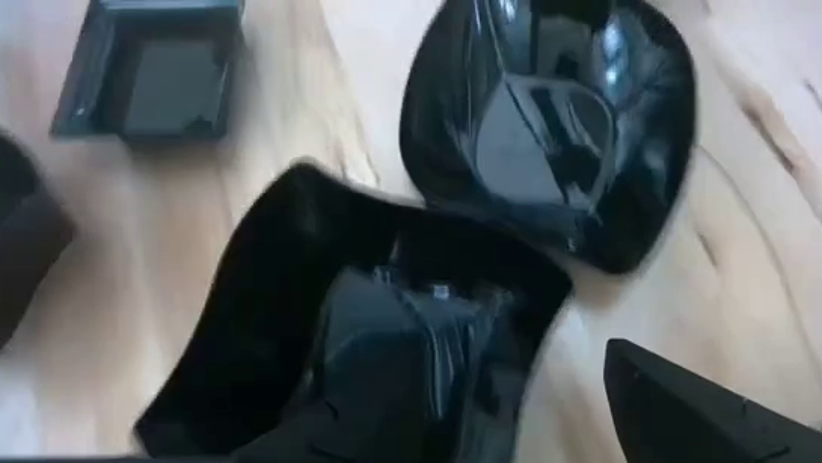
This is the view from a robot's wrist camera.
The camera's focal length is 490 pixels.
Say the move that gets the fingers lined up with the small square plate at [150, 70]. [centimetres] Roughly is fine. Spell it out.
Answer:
thirteen centimetres to the left / six centimetres up
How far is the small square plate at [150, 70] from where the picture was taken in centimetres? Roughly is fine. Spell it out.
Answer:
eighteen centimetres
